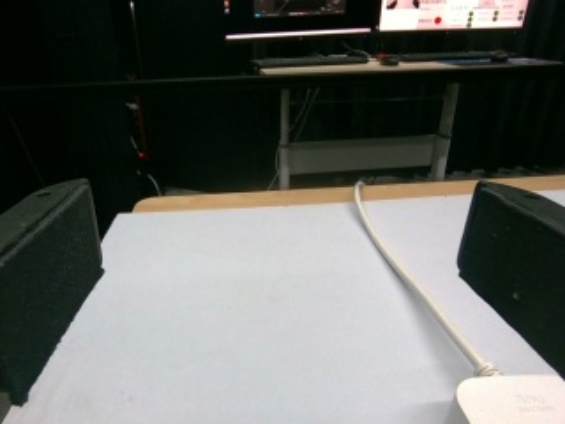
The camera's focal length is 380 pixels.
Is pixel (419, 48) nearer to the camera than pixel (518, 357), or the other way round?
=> Pixel (518, 357) is in front.
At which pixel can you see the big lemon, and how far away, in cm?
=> This photo doesn't show any big lemon.
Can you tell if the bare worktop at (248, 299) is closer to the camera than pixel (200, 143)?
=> yes
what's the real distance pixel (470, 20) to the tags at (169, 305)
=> I can't find the tags in this picture.
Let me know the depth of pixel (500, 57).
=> I'd say 154 centimetres.
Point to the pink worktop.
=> I can't spot any pink worktop.
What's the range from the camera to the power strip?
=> Its depth is about 19 centimetres.
